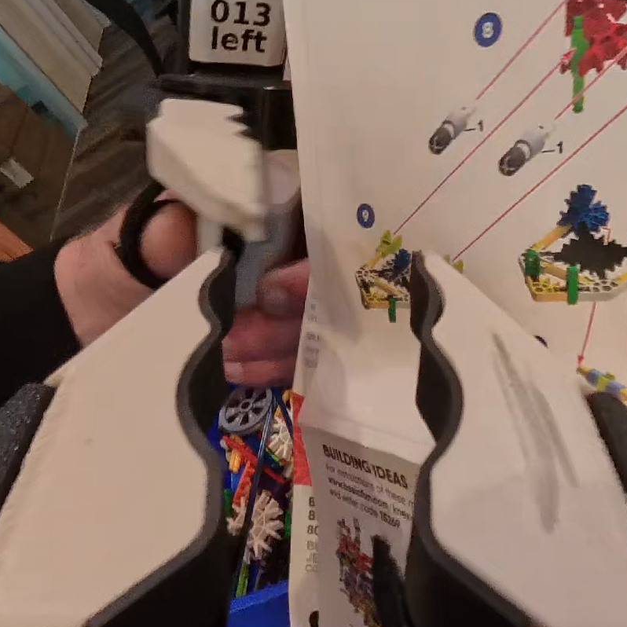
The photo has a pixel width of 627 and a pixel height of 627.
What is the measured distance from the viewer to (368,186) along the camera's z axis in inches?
6.12

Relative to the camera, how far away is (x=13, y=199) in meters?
3.666

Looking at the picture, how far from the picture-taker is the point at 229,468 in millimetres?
384

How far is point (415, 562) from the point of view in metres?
0.074

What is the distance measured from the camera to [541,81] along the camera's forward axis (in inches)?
4.97

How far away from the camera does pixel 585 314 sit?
12.8cm

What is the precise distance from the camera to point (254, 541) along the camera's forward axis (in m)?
0.339

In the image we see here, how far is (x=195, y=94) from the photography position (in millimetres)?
226

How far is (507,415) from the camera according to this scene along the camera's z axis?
88 mm
